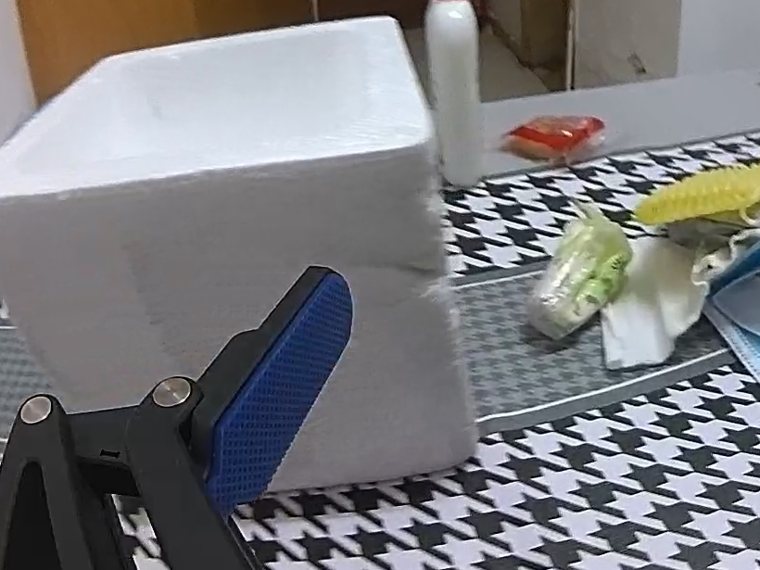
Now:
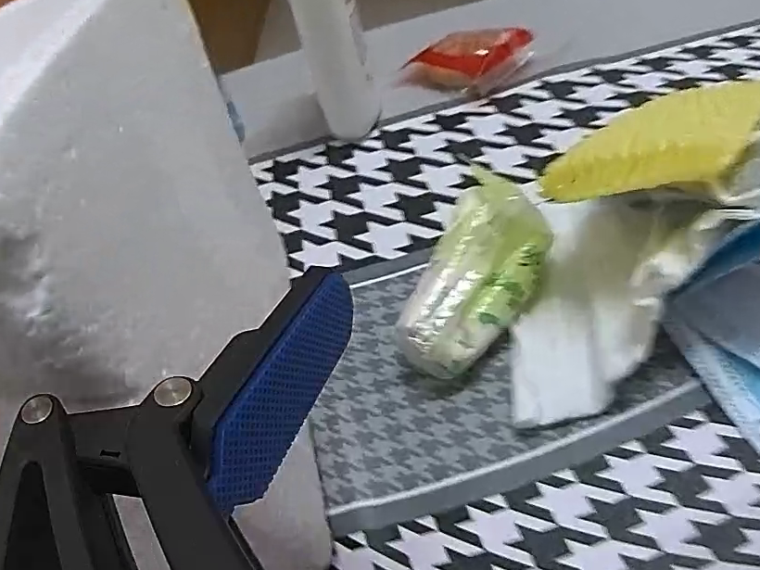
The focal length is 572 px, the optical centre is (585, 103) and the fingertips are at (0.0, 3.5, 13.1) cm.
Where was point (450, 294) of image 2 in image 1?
[569, 279]
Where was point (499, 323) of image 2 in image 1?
[597, 304]
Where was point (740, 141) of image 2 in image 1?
out of view
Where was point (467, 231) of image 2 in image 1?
[580, 242]
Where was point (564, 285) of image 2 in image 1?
[637, 287]
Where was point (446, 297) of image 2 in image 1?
[566, 281]
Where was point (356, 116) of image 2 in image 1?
[469, 170]
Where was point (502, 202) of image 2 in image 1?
[602, 225]
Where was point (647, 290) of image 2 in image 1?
[702, 276]
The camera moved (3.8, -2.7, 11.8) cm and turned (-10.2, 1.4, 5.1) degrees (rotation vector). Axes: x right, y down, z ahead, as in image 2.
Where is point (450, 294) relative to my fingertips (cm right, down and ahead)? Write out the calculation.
Match in image 1: (569, 279)
Lens distortion: small
With the camera's turn undone = (569, 279) rotated by (10.2, -1.4, -5.1) degrees = (567, 174)
Disparity in y = 174 - 294 = -120 px
Pixels from centre = 174 - 103 = 71 px
Depth = (focal length · move down - pixels from centre · move ahead) / disparity = (572 · (-2.7) - 71 · 11.8) / (-120) = (-1544.4 - 837.8) / (-120) = -2382.2 / (-120) = 19.9 cm
Right of the camera ≈ -5.0 cm
Down from the camera ≈ 7.0 cm
From the fingertips = (right, down, depth) - fingertips = (-5.0, 7.0, 19.9) - (0.0, 3.5, 13.1) = (-5.0, 3.5, 6.8) cm
Between the fingers? no
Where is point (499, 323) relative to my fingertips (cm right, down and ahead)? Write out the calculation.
Match in image 1: (597, 304)
Lens distortion: small
With the camera's turn undone = (597, 304) rotated by (10.2, -1.4, -5.1) degrees = (595, 194)
Disparity in y = 194 - 323 = -129 px
Pixels from centre = 194 - 103 = 91 px
Depth = (focal length · move down - pixels from centre · move ahead) / disparity = (572 · (-2.7) - 91 · 11.8) / (-129) = (-1544.4 - 1073.8) / (-129) = -2618.2 / (-129) = 20.3 cm
Right of the camera ≈ -3.2 cm
Down from the camera ≈ 8.3 cm
From the fingertips = (right, down, depth) - fingertips = (-3.2, 8.3, 20.3) - (0.0, 3.5, 13.1) = (-3.2, 4.8, 7.2) cm
Between the fingers? no
